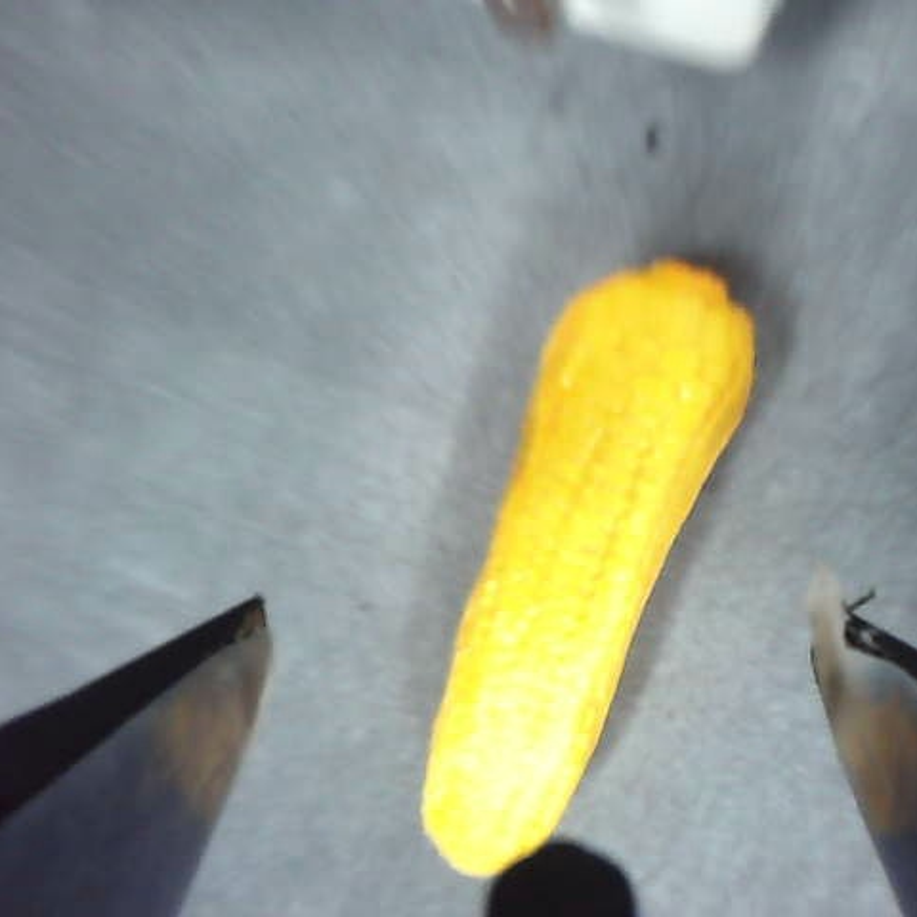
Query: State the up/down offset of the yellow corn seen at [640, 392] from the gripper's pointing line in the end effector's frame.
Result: 0.026 m up.
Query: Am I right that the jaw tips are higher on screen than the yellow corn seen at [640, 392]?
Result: No.
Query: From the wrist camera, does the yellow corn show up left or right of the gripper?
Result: Right.
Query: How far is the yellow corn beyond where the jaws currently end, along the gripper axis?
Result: 0.038 m.
